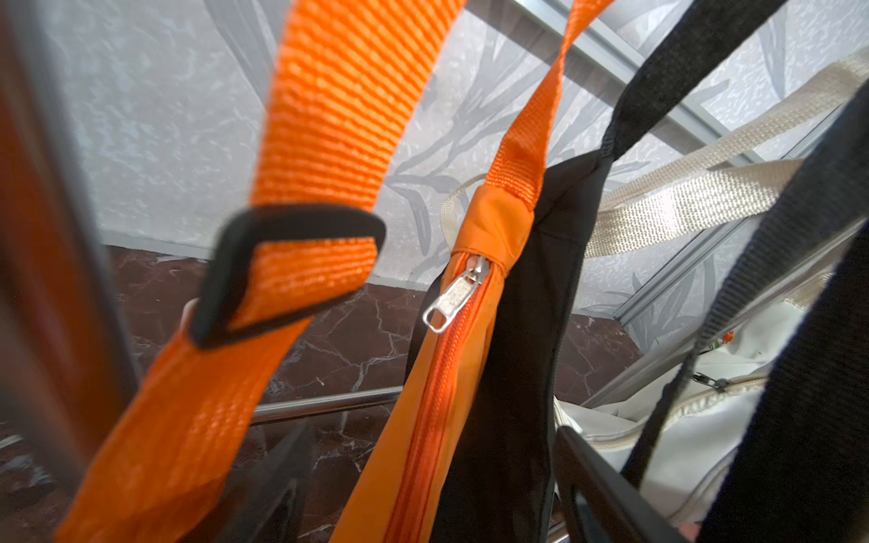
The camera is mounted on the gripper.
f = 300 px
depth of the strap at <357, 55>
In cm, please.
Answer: 4.6
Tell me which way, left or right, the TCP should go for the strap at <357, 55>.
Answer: left
